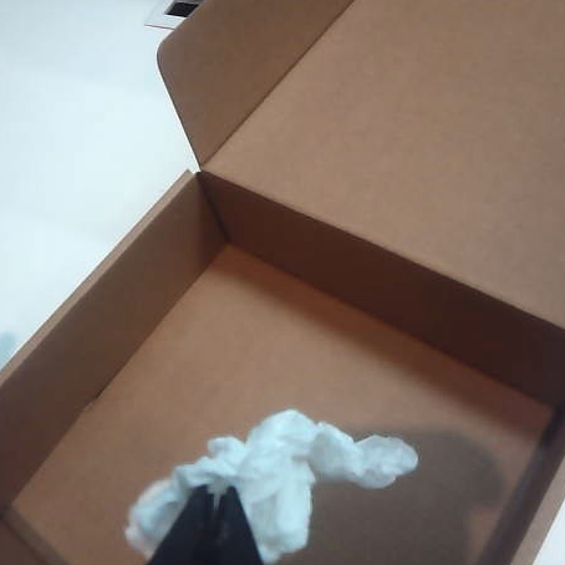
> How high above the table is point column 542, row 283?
2.4 inches
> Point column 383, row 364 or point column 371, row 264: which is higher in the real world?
Point column 371, row 264
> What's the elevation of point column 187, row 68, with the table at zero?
4.0 inches
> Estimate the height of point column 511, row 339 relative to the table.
1.6 inches
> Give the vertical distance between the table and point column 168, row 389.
0.0 inches
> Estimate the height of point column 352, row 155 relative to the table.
2.3 inches
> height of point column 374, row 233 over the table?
2.4 inches
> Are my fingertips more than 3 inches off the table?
Yes
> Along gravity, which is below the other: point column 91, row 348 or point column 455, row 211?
Point column 91, row 348
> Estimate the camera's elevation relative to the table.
10.2 inches
